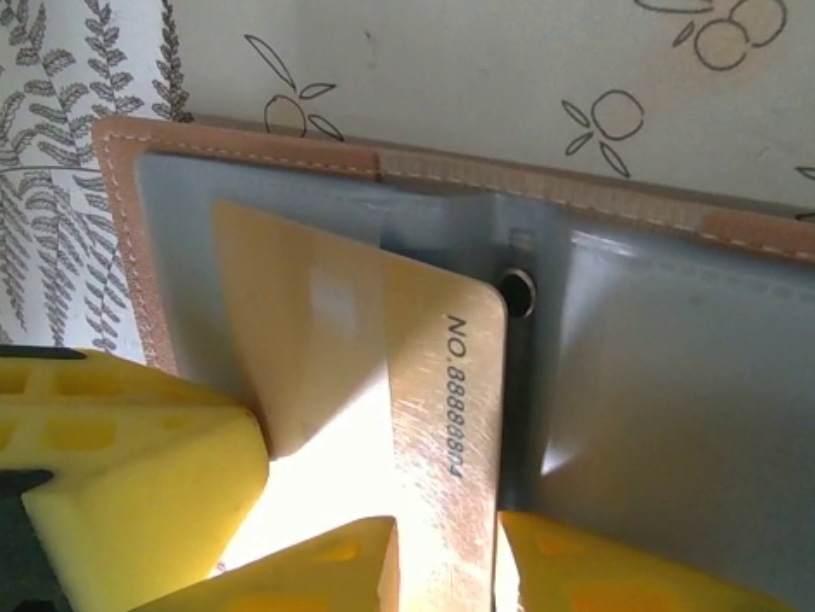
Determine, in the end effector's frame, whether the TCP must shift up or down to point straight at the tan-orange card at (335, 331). up
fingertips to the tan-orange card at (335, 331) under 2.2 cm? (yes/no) no
